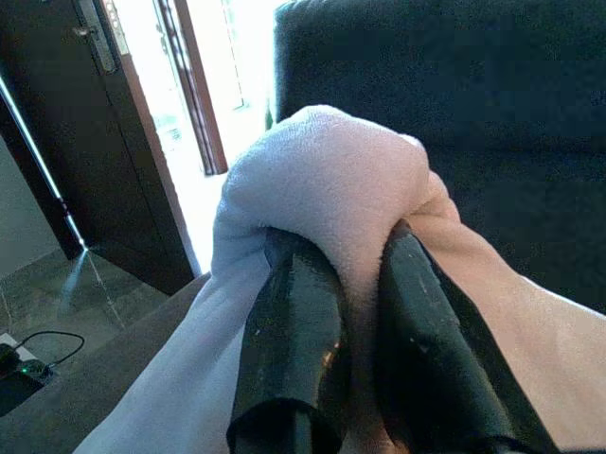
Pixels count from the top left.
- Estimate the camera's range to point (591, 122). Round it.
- Approximately 36 centimetres.
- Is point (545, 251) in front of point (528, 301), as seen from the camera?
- No.
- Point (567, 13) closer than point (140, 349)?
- Yes.
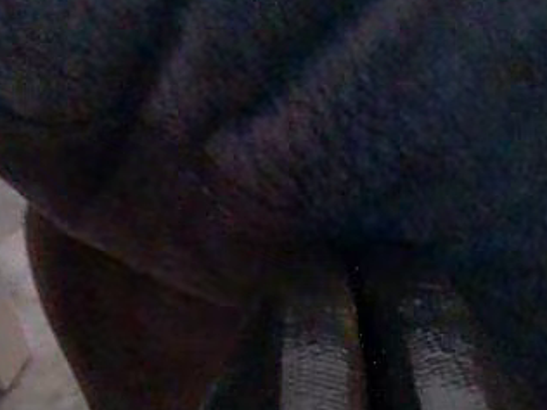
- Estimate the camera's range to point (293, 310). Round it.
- Approximately 8 centimetres.
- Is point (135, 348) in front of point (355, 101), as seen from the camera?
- No.
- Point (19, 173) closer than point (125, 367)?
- Yes.
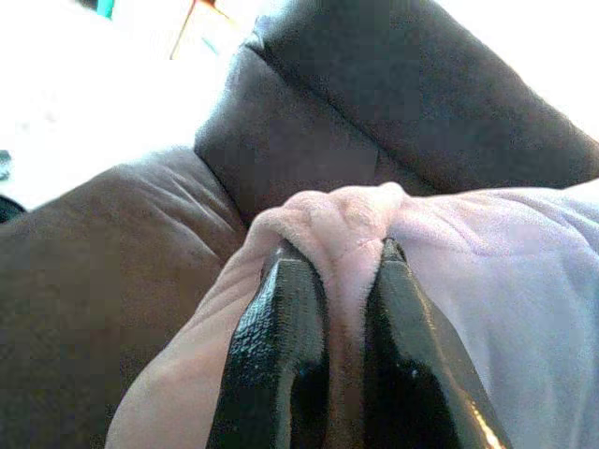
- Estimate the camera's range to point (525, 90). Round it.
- Approximately 56 centimetres.
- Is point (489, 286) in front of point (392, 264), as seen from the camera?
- No.
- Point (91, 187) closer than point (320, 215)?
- No.
